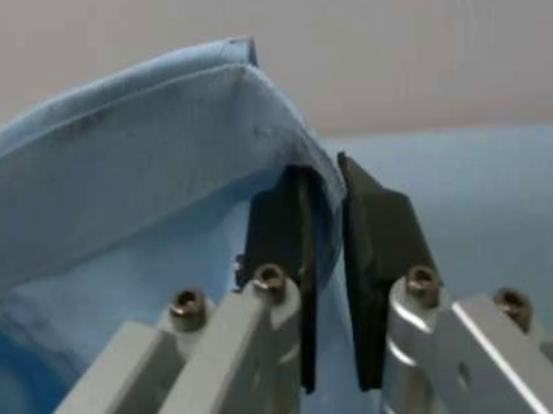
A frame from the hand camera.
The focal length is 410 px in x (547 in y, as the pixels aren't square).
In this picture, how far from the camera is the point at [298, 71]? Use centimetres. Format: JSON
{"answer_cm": 54.9}
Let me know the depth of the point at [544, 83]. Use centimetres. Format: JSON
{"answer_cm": 43.2}
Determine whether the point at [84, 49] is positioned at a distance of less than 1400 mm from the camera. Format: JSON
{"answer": true}
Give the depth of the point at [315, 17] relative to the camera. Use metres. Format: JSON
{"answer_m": 0.516}
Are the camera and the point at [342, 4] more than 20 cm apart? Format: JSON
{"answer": true}
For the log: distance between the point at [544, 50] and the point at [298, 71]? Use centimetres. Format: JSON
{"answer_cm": 28.4}
